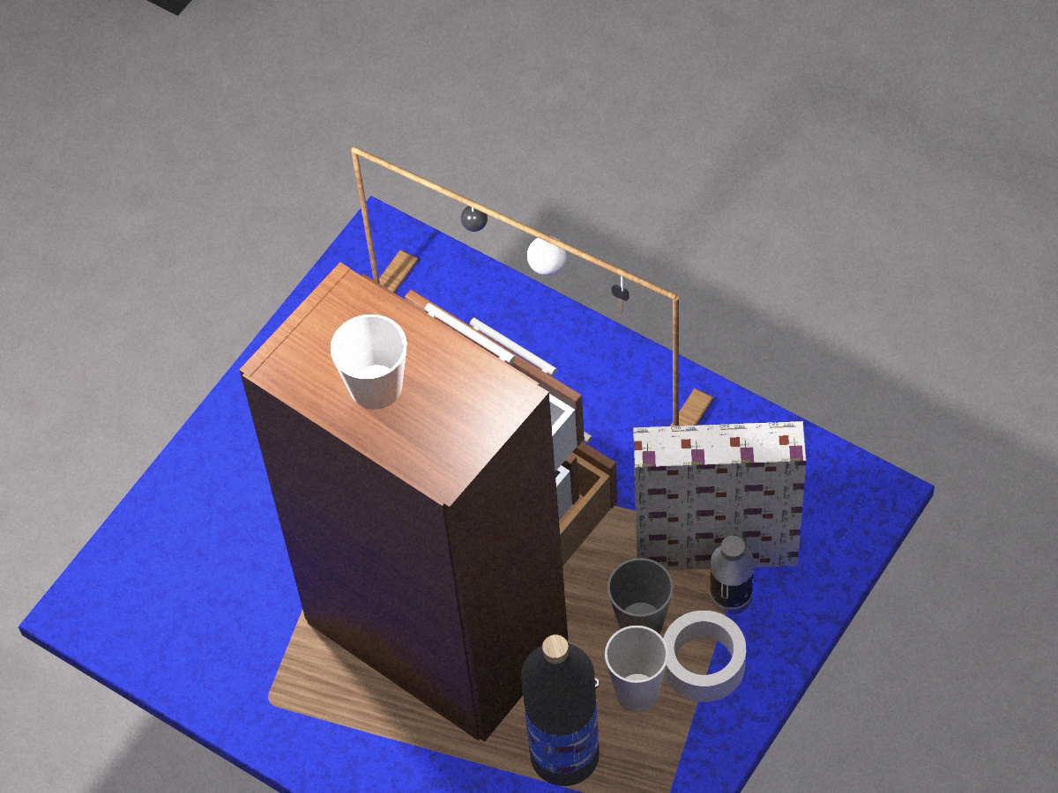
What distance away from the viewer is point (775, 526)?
11.172 feet

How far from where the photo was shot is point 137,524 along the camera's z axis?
140.93 inches

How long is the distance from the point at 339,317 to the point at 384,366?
0.286 feet

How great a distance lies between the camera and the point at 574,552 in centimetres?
337.1

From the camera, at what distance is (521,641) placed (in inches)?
130.03

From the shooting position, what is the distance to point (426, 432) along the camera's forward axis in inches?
114.65

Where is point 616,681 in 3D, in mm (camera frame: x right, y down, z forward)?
(110, 357, 3324)

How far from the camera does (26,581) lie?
4.435m

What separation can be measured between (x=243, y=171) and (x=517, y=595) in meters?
1.852

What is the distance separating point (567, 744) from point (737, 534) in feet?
1.235

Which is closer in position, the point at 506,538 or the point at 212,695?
the point at 506,538

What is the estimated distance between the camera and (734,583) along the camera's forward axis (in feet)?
11.131

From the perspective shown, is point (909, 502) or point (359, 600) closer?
point (359, 600)

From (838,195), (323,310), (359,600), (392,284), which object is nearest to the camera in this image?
(323,310)

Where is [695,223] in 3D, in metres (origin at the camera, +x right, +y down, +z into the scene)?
(0.297, -0.310, 4.750)

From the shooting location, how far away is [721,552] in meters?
3.370

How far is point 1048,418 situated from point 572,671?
5.340 feet
